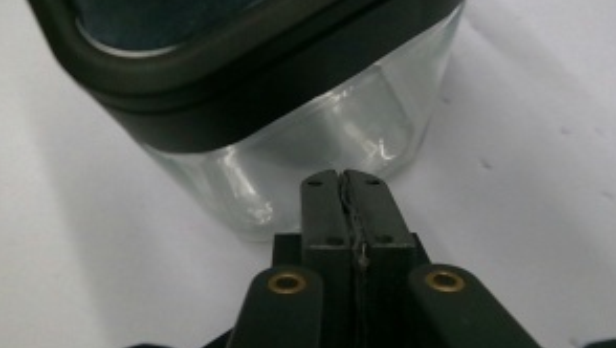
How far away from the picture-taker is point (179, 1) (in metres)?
0.065

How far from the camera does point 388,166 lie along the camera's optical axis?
0.471 feet

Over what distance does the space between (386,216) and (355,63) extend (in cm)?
2.8

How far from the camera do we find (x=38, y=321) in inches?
5.29

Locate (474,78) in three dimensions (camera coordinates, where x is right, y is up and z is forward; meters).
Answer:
(0.056, 0.032, 0.153)

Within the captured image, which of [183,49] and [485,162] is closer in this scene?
[183,49]

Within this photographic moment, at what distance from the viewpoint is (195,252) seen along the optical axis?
0.138 metres

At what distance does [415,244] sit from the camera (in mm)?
82

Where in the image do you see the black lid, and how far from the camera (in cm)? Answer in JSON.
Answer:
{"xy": [256, 19], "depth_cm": 6.3}

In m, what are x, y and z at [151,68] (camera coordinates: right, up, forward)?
(-0.021, 0.014, 0.062)

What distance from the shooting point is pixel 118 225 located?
0.472ft

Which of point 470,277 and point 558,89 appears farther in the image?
point 558,89

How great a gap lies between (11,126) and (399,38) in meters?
0.149

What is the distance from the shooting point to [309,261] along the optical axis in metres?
0.075

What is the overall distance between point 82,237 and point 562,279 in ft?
0.471

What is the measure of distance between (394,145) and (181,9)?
0.309 feet

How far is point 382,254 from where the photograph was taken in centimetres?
7.4
